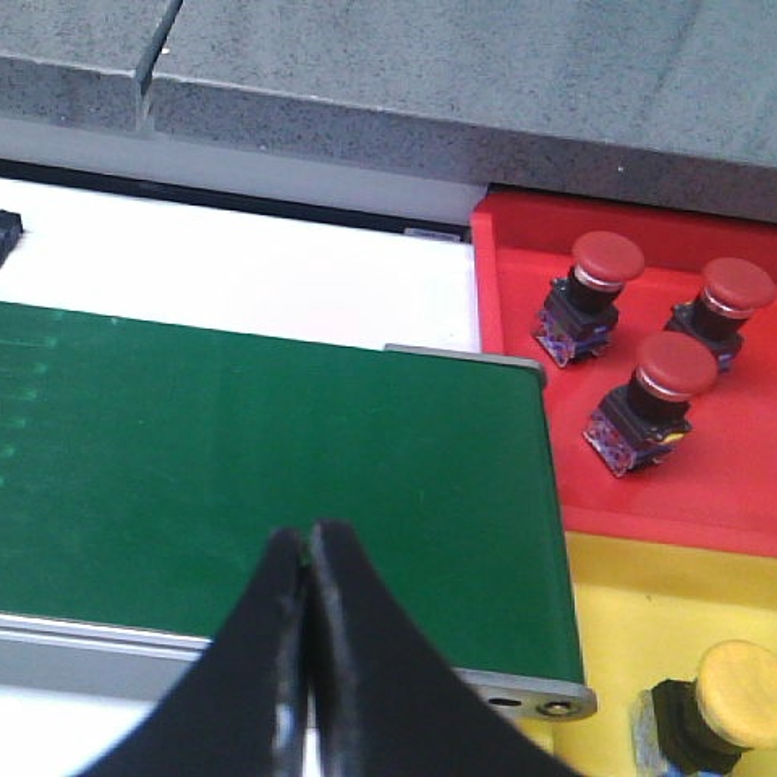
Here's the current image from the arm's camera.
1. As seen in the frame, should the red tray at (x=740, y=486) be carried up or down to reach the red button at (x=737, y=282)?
Up.
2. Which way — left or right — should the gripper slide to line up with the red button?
Right.
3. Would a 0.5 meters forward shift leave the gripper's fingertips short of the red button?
No.
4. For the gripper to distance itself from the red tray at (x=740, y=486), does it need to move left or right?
Left.
